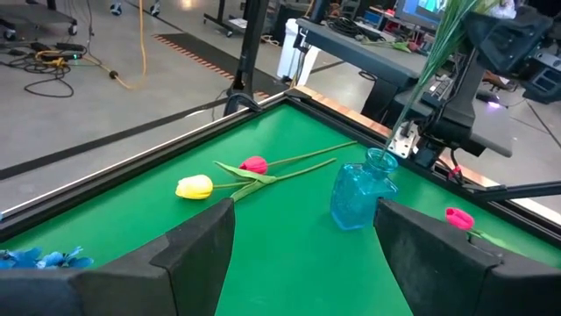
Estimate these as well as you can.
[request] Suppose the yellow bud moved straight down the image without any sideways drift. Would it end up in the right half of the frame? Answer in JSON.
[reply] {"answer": "no"}
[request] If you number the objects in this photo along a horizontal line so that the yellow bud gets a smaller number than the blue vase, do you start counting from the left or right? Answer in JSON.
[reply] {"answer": "left"}
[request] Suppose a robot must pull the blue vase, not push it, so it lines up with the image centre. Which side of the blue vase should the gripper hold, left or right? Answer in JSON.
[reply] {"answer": "left"}
